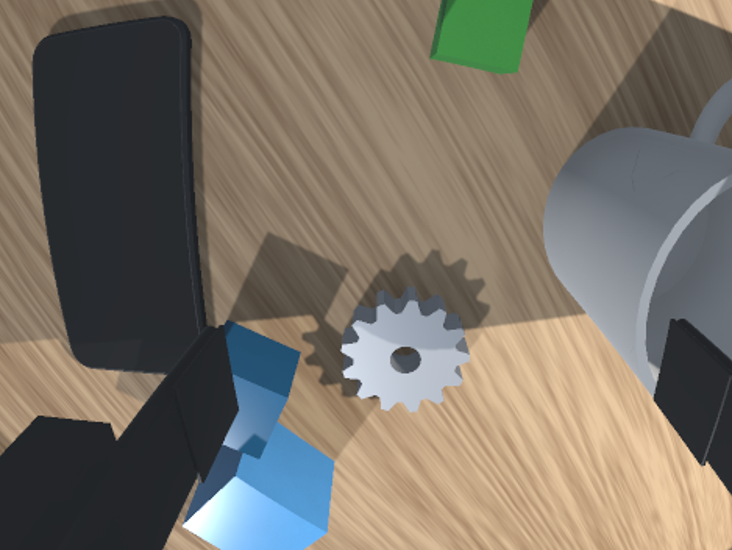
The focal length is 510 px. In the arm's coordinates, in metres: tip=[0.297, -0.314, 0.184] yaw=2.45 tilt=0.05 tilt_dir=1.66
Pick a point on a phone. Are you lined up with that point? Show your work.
Phone: pixel (120, 189)
Where the gripper would land: (422, 238)
Error right in the picture ≈ -0.118 m
Error up in the picture ≈ 0.028 m
Picture right, in the arm's axes = (cos(yaw), sin(yaw)) = (cos(2.45), sin(2.45)) = (-0.770, 0.638)
Picture up, in the arm's axes = (-sin(yaw), cos(yaw)) = (-0.638, -0.770)
Move = error right × picture right + error up × picture up = -0.118 × (-0.770, 0.638) + 0.028 × (-0.638, -0.770) = (0.073, -0.097) m
Goal = tip + move = (0.297, -0.314) + (0.073, -0.097) = (0.370, -0.411) m
Distance to move = √(0.073² + (-0.097)²) = 0.121 m
Lined up (within 0.02 m)? 0.121 ≥ 0.02, so no
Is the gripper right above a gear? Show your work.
Gear: pixel (405, 330)
Where the gripper would land: (422, 238)
Error right in the picture ≈ -0.008 m
Error up in the picture ≈ -0.033 m
Picture right, in the arm's axes = (cos(yaw), sin(yaw)) = (cos(2.45), sin(2.45)) = (-0.770, 0.638)
Picture up, in the arm's axes = (-sin(yaw), cos(yaw)) = (-0.638, -0.770)
Move = error right × picture right + error up × picture up = -0.008 × (-0.770, 0.638) + (-0.033) × (-0.638, -0.770) = (0.027, 0.020) m
Goal = tip + move = (0.297, -0.314) + (0.027, 0.020) = (0.324, -0.294) m
Distance to move = √(0.027² + 0.020²) = 0.034 m
Lined up (within 0.02 m)? 0.034 ≥ 0.02, so no
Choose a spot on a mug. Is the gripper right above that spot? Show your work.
Mug: pixel (724, 260)
Where the gripper would land: (422, 238)
Error right in the picture ≈ 0.124 m
Error up in the picture ≈ -0.002 m
Picture right, in the arm's axes = (cos(yaw), sin(yaw)) = (cos(2.45), sin(2.45)) = (-0.770, 0.638)
Picture up, in the arm's axes = (-sin(yaw), cos(yaw)) = (-0.638, -0.770)
Move = error right × picture right + error up × picture up = 0.124 × (-0.770, 0.638) + (-0.002) × (-0.638, -0.770) = (-0.094, 0.081) m
Goal = tip + move = (0.297, -0.314) + (-0.094, 0.081) = (0.203, -0.233) m
Distance to move = √((-0.094)² + 0.081²) = 0.124 m
Lined up (within 0.02 m)? 0.124 ≥ 0.02, so no
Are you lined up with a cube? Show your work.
Cube: pixel (258, 386)
Where the gripper would land: (422, 238)
Error right in the picture ≈ -0.063 m
Error up in the picture ≈ -0.044 m
Picture right, in the arm's axes = (cos(yaw), sin(yaw)) = (cos(2.45), sin(2.45)) = (-0.770, 0.638)
Picture up, in the arm's axes = (-sin(yaw), cos(yaw)) = (-0.638, -0.770)
Move = error right × picture right + error up × picture up = -0.063 × (-0.770, 0.638) + (-0.044) × (-0.638, -0.770) = (0.077, -0.006) m
Goal = tip + move = (0.297, -0.314) + (0.077, -0.006) = (0.374, -0.320) m
Distance to move = √(0.077² + (-0.006)²) = 0.077 m
Lined up (within 0.02 m)? 0.077 ≥ 0.02, so no
